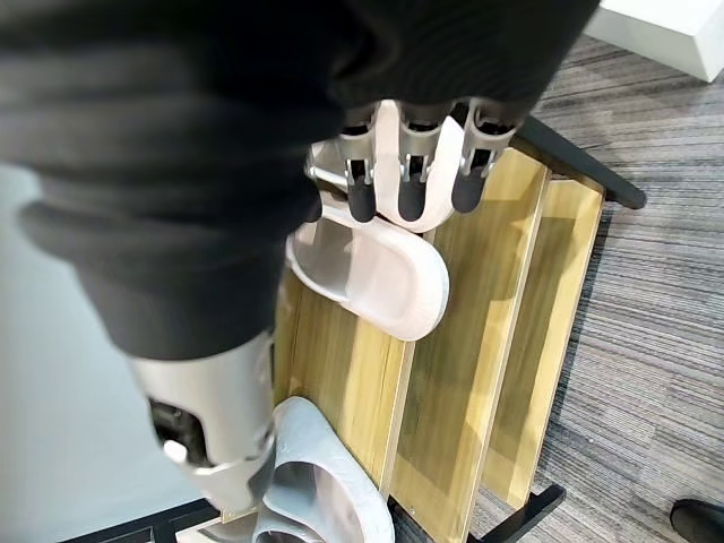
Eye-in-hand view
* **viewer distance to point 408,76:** 6.6 cm
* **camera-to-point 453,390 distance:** 47.9 cm
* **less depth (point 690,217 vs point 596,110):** point 690,217
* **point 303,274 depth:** 34.2 cm
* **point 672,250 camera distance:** 51.6 cm
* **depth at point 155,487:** 45.1 cm
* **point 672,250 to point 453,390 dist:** 38.3 cm
